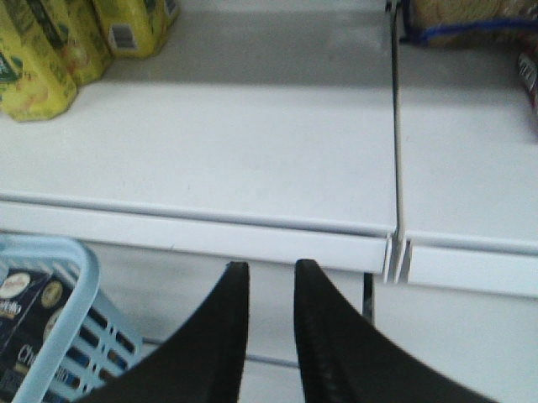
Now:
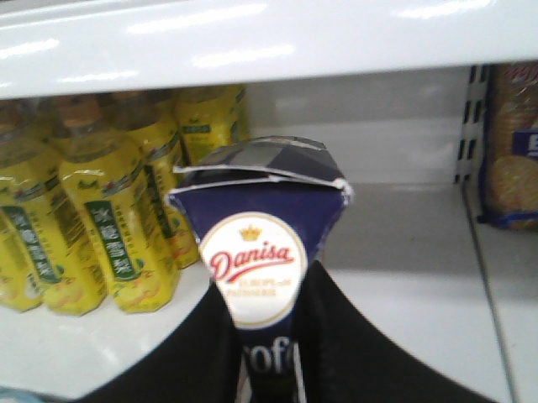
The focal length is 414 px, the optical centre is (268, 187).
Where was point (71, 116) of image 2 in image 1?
out of view
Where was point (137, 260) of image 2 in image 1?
[12, 58]
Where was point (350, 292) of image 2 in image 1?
[258, 104]
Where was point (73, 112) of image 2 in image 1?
out of view
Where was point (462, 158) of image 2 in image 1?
out of view
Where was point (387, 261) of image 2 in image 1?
[301, 78]
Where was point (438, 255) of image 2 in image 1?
[354, 72]
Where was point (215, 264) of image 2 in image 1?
moved
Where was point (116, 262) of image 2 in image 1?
out of view
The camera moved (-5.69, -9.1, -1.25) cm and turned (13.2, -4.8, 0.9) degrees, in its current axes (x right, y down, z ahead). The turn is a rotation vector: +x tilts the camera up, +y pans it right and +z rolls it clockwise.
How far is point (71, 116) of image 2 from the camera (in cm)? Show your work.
Match in image 1: out of view, so can't triangulate
Depth by eye ≈ 35.1 cm
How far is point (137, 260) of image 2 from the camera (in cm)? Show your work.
Match in image 1: (12, 58)
Lens distortion: small
Corrected for the turn = (12, 58) rotated by (-13.2, 4.8, -0.9) degrees = (66, 164)
Parallax in y = 164 − 260 = -96 px
Pixels from centre = 164 − 187 = -23 px
Depth = (focal length × move down − pixels from centre × move ahead) / parallax = (414 × (-9.1) − (-23) × (-1.25)) / (-96) = (-3767.4 − 28.75) / (-96) = -3796.15 / (-96) = 39.5 cm
